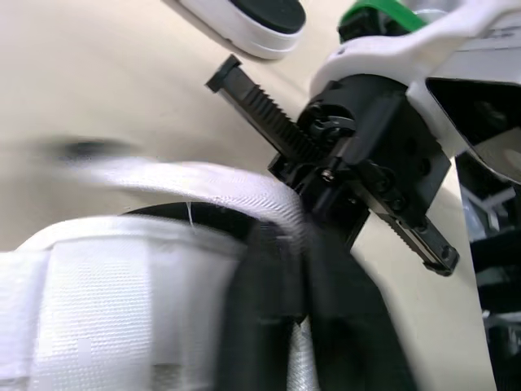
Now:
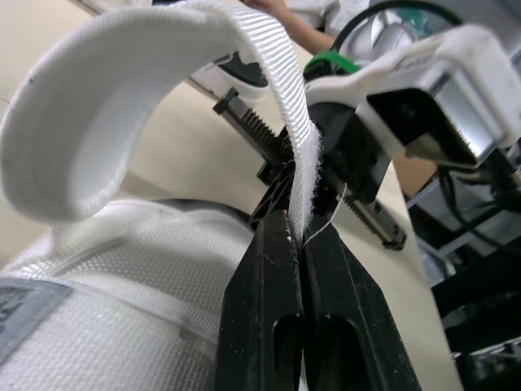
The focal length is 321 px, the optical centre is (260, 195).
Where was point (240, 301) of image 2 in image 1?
on the gripper
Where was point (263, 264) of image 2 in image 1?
on the gripper
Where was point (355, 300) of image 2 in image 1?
on the gripper
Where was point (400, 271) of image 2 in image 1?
hidden
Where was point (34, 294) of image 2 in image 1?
out of view
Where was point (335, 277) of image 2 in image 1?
on the gripper
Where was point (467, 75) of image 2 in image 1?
out of view
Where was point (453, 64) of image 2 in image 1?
out of view
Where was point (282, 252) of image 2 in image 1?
on the gripper
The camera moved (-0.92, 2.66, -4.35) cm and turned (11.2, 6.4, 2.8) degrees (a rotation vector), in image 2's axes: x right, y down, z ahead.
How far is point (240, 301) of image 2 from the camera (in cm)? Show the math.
Same point in image 1: it moves with the camera, so can't triangulate
Depth ≈ 6.0 cm
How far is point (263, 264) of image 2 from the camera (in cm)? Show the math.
Same point in image 1: it moves with the camera, so can't triangulate
Depth ≈ 6.6 cm
